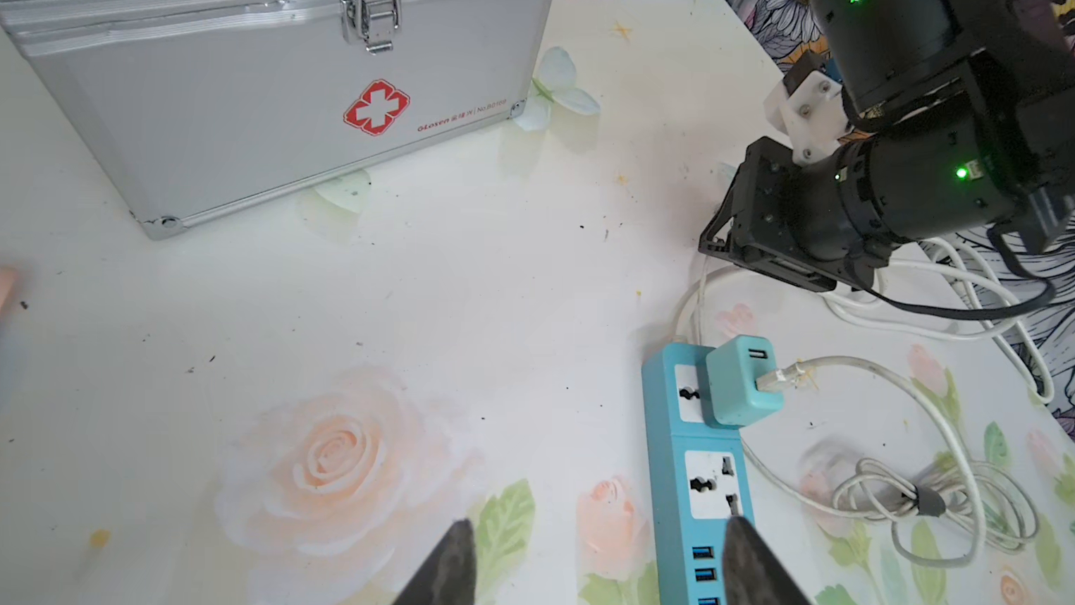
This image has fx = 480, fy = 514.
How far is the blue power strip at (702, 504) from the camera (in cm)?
28.2
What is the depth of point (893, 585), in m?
0.32
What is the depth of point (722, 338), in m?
0.37
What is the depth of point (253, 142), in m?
0.25
